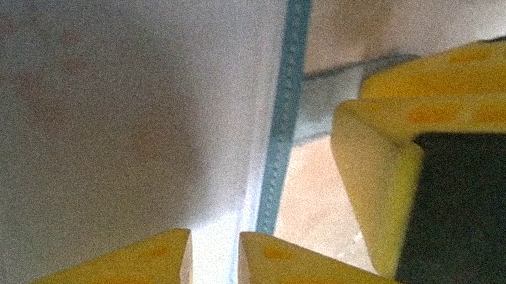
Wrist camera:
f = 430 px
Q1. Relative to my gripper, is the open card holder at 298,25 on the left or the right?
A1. The open card holder at 298,25? right.

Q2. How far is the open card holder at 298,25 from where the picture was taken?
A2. 3.9 in.

